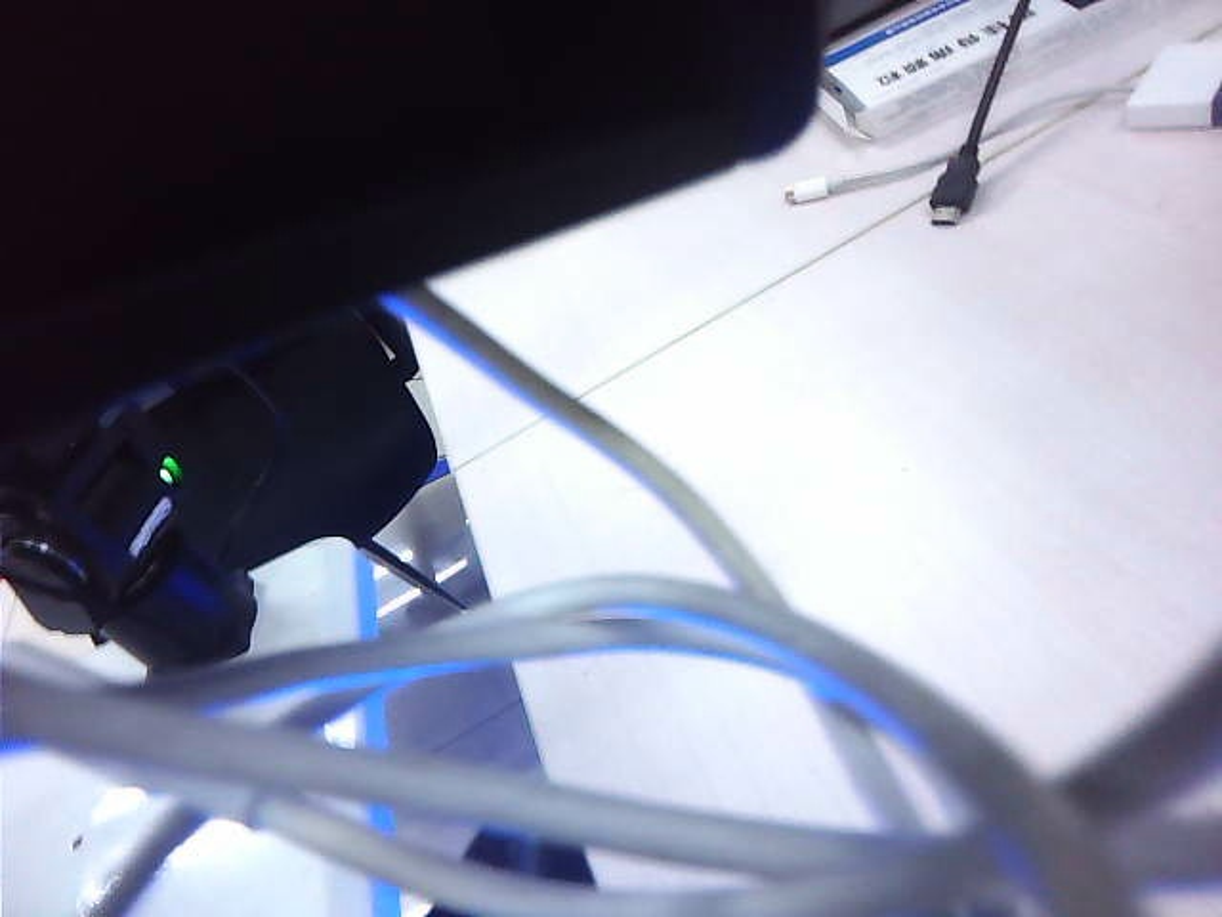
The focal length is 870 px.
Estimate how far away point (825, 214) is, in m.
0.511
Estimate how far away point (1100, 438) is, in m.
0.338
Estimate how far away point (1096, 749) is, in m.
0.266
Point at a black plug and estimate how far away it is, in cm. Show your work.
Location: (951, 195)
Opposite edges: (938, 224), (976, 149)
Size in pixels = sqrt((976 - 938)^2 + (224 - 149)^2) = 84 px
Actual size ≈ 4.5 cm
Depth = focal length * actual size / size in pixels = 870 * 4.5 / 84 = 46.6 cm
